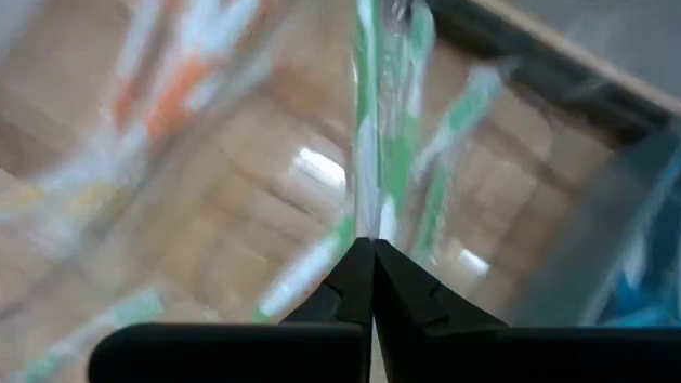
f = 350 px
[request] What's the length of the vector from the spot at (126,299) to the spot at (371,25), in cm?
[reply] Somewhere around 22.9 centimetres.
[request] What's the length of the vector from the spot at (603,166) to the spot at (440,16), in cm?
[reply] Somewhere around 13.8 centimetres.
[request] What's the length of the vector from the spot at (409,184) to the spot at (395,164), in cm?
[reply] Somewhere around 1.5 centimetres.
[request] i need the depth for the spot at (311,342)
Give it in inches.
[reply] I'd say 1.4 inches.
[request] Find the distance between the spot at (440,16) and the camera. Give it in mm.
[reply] 223 millimetres or so.
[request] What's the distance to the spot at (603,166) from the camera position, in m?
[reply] Roughly 0.217 metres from the viewpoint.
